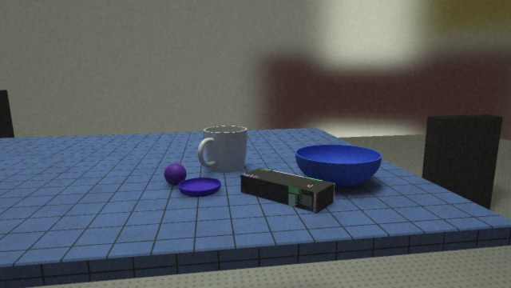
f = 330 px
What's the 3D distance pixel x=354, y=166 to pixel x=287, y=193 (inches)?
4.6
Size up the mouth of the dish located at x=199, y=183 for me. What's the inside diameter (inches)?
2.8
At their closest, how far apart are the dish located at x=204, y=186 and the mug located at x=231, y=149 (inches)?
1.6
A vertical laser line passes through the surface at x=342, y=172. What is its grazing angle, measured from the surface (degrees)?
14
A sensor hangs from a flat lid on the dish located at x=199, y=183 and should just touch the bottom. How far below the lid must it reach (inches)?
0.4
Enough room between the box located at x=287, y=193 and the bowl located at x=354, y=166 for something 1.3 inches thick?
no
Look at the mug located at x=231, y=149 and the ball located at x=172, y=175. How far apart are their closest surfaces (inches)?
1.4
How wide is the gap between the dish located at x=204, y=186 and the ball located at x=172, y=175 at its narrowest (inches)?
0.2
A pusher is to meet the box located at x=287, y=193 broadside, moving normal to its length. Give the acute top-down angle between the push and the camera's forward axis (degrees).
39
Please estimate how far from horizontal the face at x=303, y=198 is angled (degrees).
90
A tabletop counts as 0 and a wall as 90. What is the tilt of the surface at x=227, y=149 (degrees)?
87
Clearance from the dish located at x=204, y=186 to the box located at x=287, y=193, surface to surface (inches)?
1.4
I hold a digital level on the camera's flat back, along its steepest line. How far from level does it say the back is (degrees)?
78
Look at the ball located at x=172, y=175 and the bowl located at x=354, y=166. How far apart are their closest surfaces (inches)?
7.9
